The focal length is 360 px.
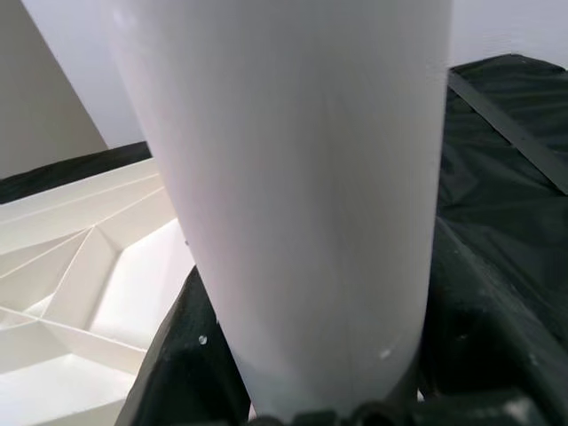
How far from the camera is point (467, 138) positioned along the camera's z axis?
36.7 cm

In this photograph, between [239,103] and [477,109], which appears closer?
[239,103]

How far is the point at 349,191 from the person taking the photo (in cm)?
5.2

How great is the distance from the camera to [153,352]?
61mm

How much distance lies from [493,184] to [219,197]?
0.289 m

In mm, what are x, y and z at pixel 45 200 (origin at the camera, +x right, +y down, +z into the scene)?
(-236, -8, 352)

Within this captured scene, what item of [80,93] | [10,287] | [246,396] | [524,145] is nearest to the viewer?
[246,396]

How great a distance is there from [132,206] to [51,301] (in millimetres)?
103

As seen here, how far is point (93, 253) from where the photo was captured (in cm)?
28.3

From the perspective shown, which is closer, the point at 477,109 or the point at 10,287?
the point at 10,287

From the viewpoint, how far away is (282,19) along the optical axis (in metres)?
0.043

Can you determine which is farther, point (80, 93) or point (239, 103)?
point (80, 93)

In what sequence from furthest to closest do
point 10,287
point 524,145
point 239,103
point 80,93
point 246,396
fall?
point 80,93
point 524,145
point 10,287
point 246,396
point 239,103

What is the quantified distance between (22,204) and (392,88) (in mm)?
408

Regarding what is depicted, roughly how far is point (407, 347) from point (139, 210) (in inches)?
11.44

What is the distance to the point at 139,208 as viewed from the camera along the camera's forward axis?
12.24 inches

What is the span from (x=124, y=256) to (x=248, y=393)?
26.3 centimetres

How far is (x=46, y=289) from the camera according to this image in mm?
271

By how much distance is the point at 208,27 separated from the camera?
43 mm

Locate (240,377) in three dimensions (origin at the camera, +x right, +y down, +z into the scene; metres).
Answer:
(-0.008, 0.031, 0.066)

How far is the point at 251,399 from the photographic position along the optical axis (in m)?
0.067

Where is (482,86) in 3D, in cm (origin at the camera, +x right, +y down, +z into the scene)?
(24.5, -15.1, 44.7)

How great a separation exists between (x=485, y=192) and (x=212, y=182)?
0.908 ft
